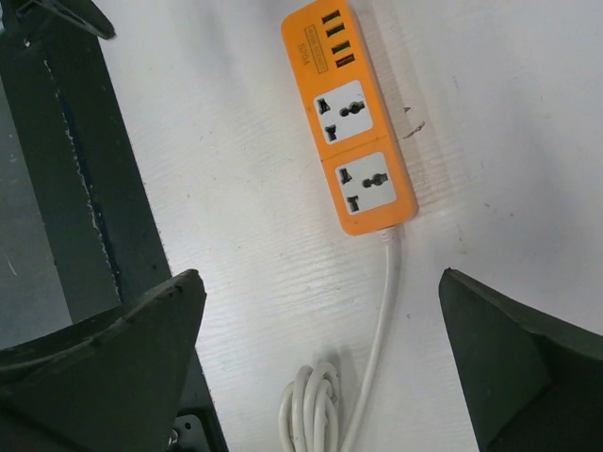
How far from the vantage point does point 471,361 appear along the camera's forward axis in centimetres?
11.6

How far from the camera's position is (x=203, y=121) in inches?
13.40

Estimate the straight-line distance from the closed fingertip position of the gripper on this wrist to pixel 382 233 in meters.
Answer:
0.14

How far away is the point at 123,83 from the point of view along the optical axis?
1.208 ft

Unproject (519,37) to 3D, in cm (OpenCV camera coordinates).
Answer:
(13.9, -12.0, 25.0)

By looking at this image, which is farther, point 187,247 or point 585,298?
point 187,247

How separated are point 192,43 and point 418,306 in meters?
0.28

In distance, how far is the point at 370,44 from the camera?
0.29 m

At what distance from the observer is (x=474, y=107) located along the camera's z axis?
0.26 metres

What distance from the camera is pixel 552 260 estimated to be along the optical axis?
0.817 ft

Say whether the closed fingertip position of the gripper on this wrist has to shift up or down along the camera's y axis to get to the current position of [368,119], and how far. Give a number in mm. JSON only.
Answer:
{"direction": "up", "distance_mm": 88}

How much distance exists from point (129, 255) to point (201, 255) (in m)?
0.08

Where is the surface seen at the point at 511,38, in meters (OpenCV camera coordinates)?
(0.134, -0.120, 0.252)

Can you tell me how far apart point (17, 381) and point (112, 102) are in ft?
1.19

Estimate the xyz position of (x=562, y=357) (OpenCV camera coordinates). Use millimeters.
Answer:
(48, 24, 71)

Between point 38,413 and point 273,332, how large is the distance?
0.874 ft

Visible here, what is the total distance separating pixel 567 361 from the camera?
0.07 m

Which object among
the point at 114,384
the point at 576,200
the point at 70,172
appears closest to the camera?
the point at 114,384

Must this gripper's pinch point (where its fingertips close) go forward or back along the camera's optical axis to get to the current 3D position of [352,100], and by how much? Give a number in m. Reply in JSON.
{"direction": "forward", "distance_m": 0.113}

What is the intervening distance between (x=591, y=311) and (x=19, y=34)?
541 mm

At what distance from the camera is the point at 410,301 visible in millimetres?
284

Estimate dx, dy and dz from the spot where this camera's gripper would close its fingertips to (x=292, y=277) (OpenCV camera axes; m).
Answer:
(-0.015, 0.021, 0.168)

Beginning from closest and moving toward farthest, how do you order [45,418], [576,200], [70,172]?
1. [45,418]
2. [576,200]
3. [70,172]

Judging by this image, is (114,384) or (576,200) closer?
(114,384)

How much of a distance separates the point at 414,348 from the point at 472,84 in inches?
7.33

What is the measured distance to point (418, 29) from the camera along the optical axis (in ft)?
0.90

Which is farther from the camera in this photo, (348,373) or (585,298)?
(348,373)
